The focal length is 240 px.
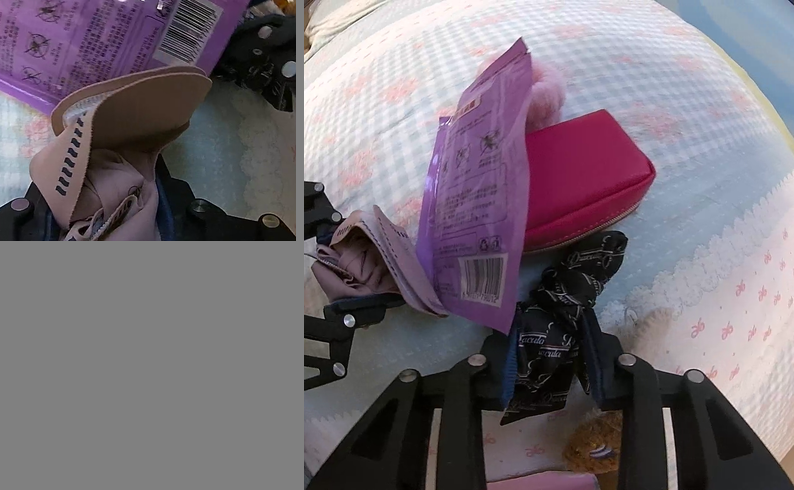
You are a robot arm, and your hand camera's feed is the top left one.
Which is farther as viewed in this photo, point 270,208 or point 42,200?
point 270,208

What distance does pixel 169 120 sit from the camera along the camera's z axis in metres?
0.096

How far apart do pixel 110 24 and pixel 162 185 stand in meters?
0.071

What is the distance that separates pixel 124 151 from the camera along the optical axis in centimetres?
9.7

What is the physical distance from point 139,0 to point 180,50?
0.029 meters

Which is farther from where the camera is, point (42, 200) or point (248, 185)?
point (248, 185)

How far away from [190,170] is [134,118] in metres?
0.063

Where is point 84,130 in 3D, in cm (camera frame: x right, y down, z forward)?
(-1.9, 0.3, 7.3)

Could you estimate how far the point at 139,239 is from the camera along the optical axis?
77 millimetres

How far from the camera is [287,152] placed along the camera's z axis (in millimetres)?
156

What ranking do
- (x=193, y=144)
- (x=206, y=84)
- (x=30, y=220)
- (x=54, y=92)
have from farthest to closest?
(x=193, y=144), (x=54, y=92), (x=206, y=84), (x=30, y=220)

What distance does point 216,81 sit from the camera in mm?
155

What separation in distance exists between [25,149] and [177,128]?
0.077 m

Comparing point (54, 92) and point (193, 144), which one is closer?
point (54, 92)

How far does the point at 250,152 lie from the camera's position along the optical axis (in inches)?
5.77

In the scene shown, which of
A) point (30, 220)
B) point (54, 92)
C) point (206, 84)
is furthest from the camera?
point (54, 92)

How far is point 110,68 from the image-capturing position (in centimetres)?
11.0

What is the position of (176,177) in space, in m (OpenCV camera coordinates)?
(0.016, 0.031, 0.132)

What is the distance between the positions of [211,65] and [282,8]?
0.364ft

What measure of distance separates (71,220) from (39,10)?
9.1 centimetres

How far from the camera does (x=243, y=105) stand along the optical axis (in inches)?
6.08

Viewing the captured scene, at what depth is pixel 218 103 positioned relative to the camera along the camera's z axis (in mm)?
150

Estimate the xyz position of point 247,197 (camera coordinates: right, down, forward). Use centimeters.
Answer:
(6.3, 4.8, 13.9)
